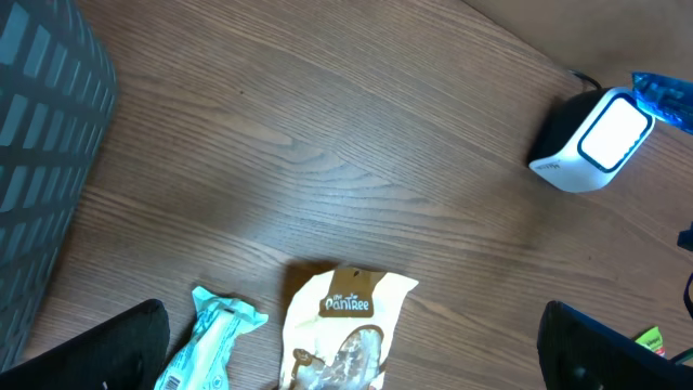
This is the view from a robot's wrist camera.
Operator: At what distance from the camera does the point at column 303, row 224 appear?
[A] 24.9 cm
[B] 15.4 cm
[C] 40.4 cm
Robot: C
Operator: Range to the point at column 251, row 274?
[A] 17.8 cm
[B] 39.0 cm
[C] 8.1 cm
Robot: B
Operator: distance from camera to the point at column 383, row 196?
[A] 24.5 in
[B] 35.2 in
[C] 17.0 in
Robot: C
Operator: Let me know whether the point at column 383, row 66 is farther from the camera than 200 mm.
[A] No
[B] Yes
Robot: B
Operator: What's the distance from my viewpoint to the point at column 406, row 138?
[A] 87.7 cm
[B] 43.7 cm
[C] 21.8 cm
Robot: B
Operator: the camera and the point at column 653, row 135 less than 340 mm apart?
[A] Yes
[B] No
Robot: B
